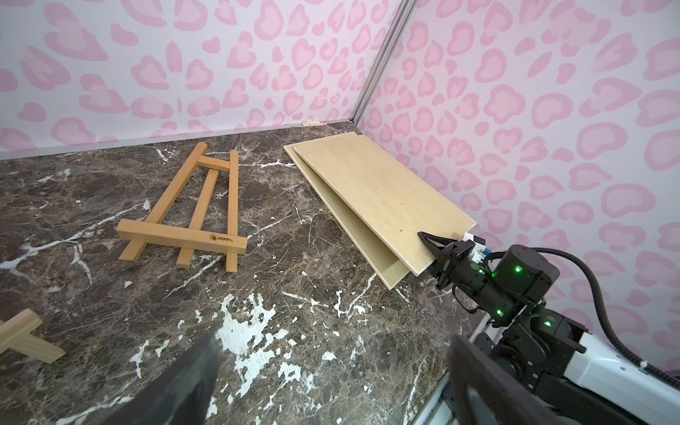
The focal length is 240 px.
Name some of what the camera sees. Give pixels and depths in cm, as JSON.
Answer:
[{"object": "small brown easel", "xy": [176, 235], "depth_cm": 39.0}, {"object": "top board", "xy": [383, 187], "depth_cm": 64.4}]

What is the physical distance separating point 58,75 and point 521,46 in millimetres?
918

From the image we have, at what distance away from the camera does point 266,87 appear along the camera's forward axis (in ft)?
2.08

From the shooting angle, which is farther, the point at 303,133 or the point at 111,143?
the point at 303,133

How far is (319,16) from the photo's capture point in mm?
582

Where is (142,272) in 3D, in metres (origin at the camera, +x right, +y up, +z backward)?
(-0.306, -0.092, -0.383)

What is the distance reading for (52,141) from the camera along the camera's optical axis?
0.46 m

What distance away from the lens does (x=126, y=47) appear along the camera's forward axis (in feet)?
1.38

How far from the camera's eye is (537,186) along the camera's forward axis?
23.49 inches

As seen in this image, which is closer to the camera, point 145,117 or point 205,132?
point 145,117

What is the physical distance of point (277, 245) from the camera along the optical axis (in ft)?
1.63

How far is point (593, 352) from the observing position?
314 mm

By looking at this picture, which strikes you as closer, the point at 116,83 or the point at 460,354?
the point at 460,354

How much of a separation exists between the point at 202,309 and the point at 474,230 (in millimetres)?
752

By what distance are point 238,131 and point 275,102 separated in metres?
0.13

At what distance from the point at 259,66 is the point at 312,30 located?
158 millimetres

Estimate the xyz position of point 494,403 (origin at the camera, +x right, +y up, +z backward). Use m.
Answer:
(0.048, -0.054, -0.071)

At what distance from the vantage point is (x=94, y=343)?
318 mm
